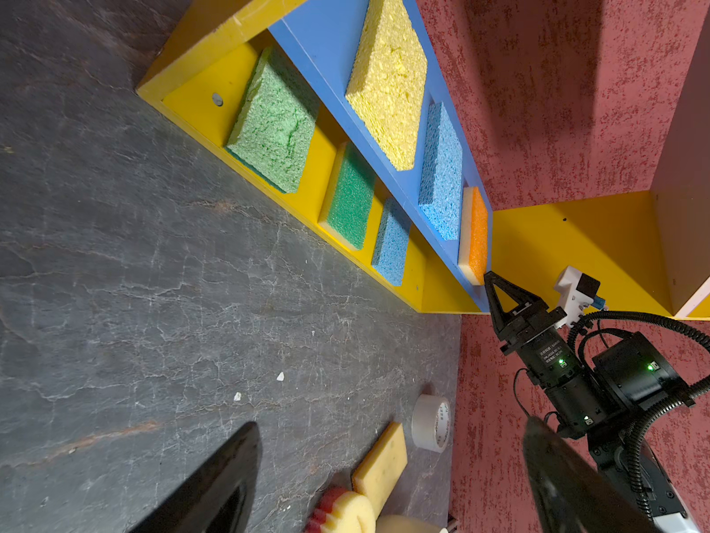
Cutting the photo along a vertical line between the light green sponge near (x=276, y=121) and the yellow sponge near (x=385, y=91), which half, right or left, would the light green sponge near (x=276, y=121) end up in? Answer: left
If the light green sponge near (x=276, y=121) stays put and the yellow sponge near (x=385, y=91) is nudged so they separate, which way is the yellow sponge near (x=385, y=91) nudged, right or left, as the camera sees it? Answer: right
